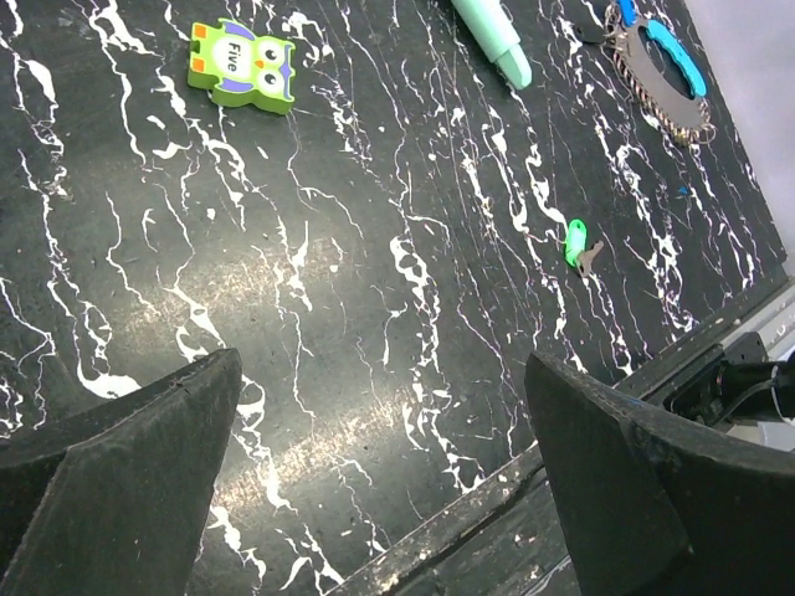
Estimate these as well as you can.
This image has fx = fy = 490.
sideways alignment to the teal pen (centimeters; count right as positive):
+11.9
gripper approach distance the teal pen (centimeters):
36.9
